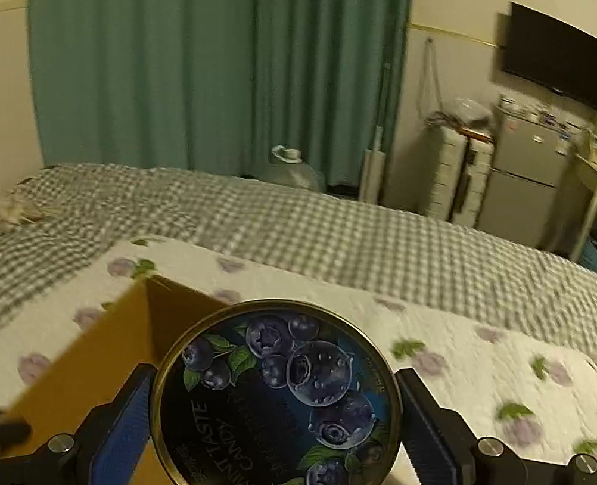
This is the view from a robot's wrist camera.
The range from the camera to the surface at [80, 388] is 0.243 metres.
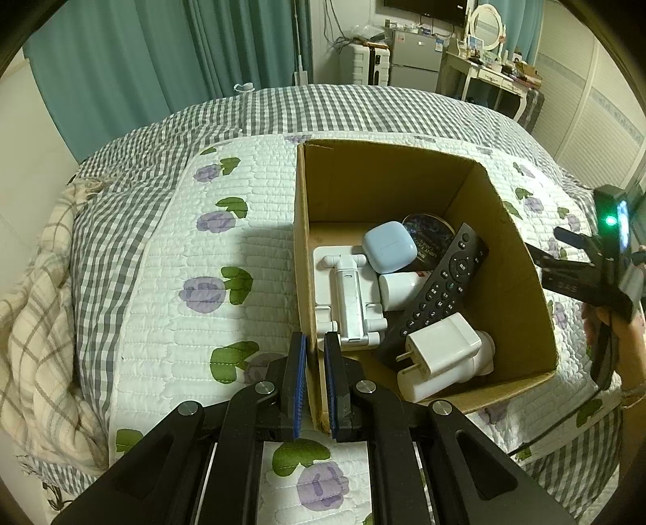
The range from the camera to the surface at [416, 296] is 0.214 metres.
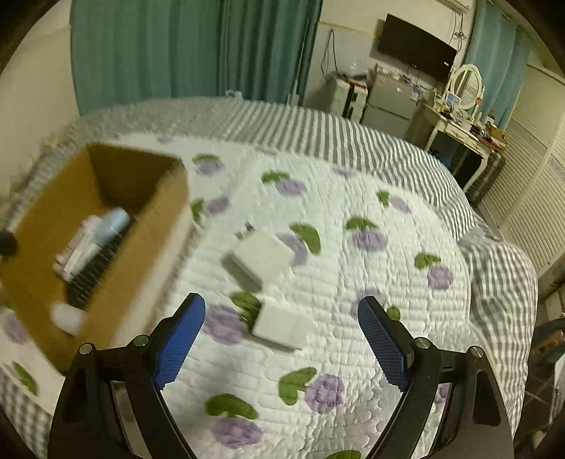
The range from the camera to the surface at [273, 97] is 1.910 metres.
